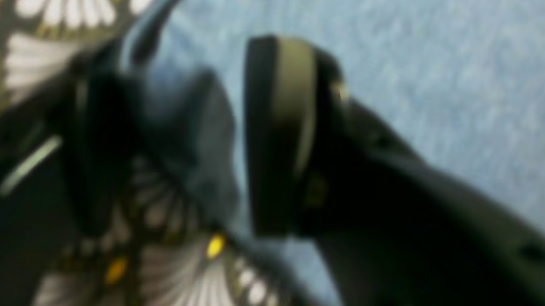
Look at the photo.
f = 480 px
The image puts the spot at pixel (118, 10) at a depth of 10 centimetres.
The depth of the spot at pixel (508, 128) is 17 centimetres.
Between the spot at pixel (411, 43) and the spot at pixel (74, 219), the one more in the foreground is the spot at pixel (74, 219).
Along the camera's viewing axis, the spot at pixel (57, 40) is 9 centimetres out.
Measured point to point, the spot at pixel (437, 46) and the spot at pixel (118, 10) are 10 centimetres apart.
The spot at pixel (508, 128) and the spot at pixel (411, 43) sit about 5 centimetres from each other.
